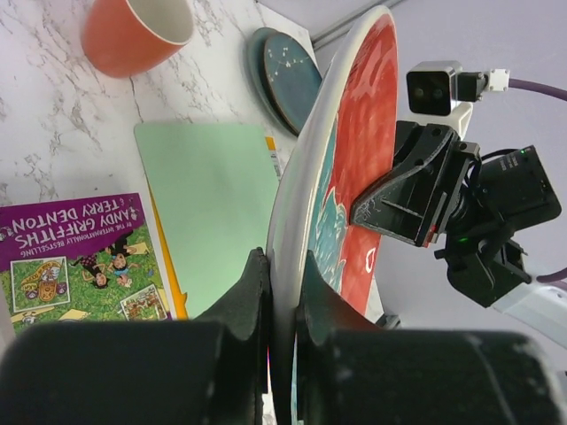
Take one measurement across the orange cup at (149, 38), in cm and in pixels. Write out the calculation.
Physical size ≈ 11.2 cm
Edge pixels: (81, 38), (190, 38)
Apparent size = 190 − 81 = 109 px
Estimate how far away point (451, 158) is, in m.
0.285
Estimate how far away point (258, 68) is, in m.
0.581
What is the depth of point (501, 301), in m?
0.364
